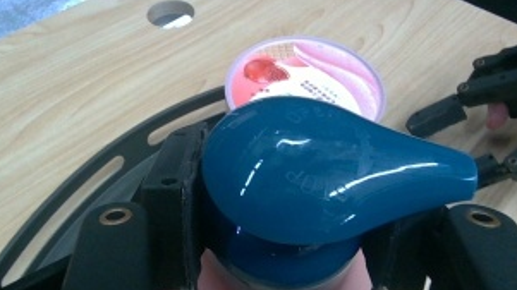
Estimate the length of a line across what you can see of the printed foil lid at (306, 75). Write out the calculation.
Physical span ≈ 9.1 cm
Edges: (231, 70), (378, 81)
Apparent span = √((378 - 231)² + (81 - 70)²) = 147 px
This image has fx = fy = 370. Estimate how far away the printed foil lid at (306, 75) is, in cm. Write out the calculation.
Depth = focal length × physical span / apparent span = 370 × 9.1 / 147 = 22.9 cm
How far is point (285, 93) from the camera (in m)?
0.225
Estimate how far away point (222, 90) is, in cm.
27.0
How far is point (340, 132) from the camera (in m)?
0.077
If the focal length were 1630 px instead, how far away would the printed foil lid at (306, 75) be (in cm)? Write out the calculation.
Depth = focal length × physical span / apparent span = 1630 × 9.1 / 147 = 100.9 cm
